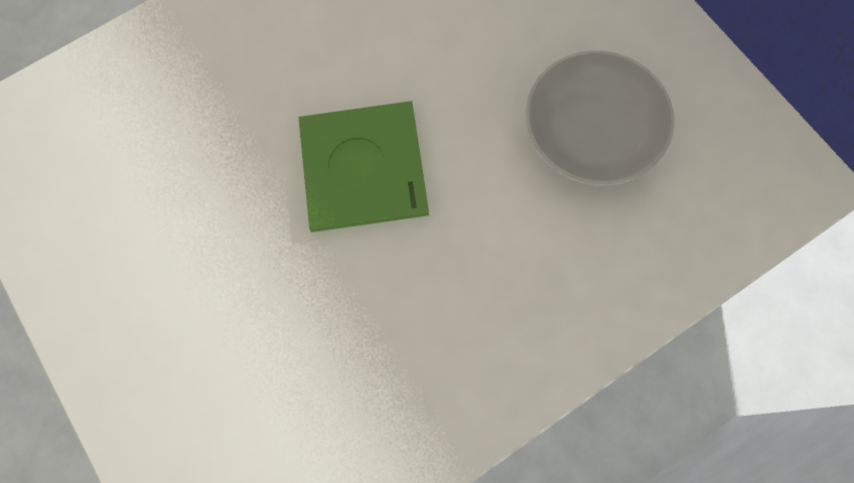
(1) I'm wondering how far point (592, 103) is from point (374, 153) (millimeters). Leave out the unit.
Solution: 219
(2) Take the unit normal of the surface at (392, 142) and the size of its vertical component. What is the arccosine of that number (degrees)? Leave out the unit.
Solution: 0
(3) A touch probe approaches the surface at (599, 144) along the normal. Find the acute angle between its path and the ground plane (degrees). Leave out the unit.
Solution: 90
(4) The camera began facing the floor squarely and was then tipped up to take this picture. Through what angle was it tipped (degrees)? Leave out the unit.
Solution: 17
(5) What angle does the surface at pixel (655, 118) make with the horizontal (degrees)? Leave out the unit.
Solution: 51
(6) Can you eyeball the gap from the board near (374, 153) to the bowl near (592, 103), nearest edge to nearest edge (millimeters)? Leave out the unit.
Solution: 104
